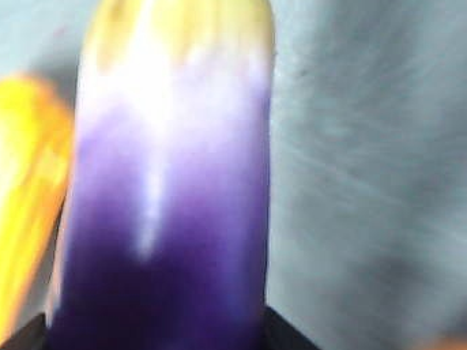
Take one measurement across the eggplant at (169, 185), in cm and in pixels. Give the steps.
Physical size ≈ 3.2 cm
Edges: (69, 183), (269, 187)
Size in the image = √((269 - 69)² + (187 - 183)²) = 200 px
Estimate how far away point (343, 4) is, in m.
0.195
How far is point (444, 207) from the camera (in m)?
0.195
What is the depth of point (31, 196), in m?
0.194
